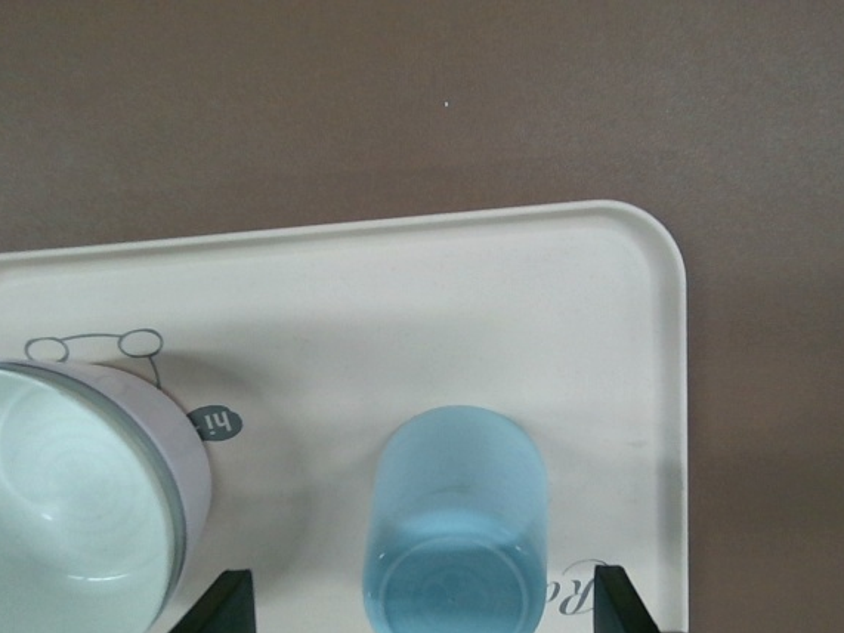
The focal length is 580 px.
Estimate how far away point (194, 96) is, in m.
0.220
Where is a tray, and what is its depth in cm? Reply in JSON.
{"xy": [427, 280], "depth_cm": 23.2}
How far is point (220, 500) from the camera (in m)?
0.252
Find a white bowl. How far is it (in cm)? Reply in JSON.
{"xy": [65, 510], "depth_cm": 23.6}
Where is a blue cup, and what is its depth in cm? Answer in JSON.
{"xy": [458, 540], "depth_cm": 16.2}
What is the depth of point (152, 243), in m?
0.227
